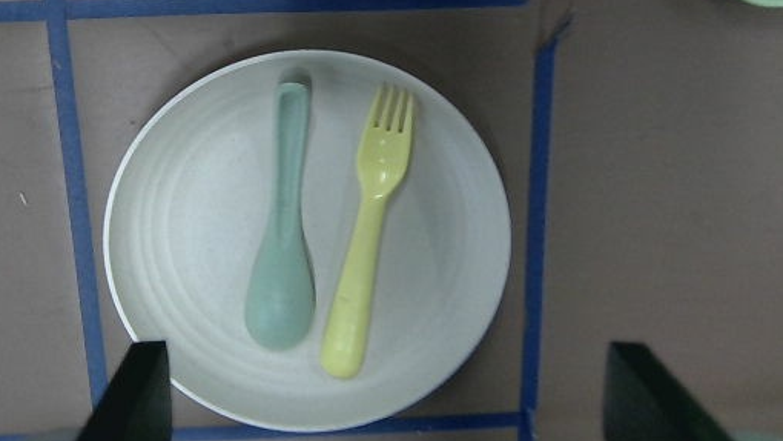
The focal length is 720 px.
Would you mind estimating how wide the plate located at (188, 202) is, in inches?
Approximately 8.2in.
